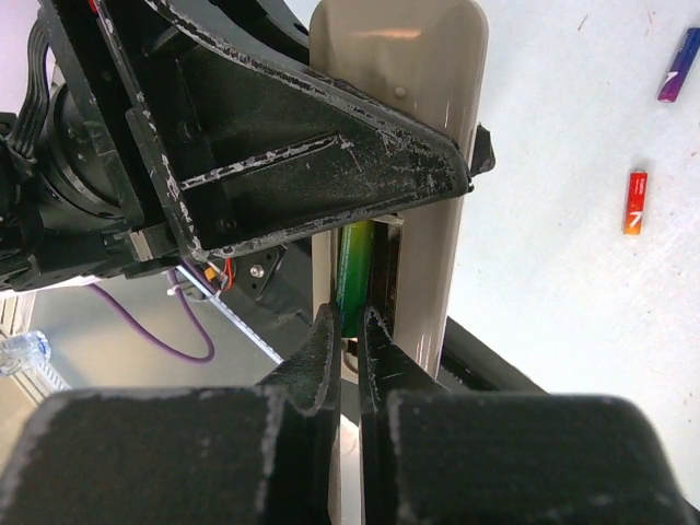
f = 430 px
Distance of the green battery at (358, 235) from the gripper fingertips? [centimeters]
~3.1 centimetres
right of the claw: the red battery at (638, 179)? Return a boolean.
true
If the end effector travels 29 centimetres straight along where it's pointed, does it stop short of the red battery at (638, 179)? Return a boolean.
false
